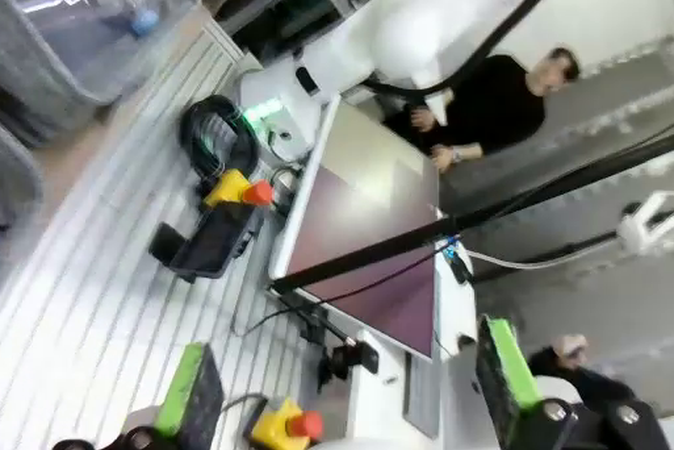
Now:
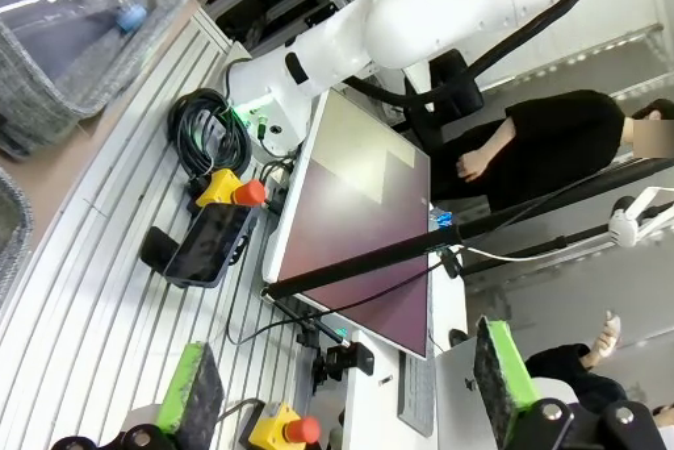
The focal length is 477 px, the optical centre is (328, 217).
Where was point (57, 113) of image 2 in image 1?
[73, 101]
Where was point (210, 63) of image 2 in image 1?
[223, 73]
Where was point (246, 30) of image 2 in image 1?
[261, 47]
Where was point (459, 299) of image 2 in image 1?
[468, 305]
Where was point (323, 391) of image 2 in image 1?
[328, 390]
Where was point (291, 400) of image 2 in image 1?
[295, 396]
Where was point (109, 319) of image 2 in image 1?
[116, 307]
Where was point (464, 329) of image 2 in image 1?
[473, 336]
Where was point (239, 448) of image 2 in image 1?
[242, 441]
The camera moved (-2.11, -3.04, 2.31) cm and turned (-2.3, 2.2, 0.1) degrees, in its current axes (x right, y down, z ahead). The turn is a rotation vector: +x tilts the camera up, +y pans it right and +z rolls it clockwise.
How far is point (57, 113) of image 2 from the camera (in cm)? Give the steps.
Same point in image 1: (73, 101)
Lens distortion: too large to triangulate
Depth ≈ 30.0 cm
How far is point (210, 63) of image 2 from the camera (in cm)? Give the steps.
Same point in image 1: (223, 73)
Lens distortion: too large to triangulate
Depth ≈ 86.5 cm
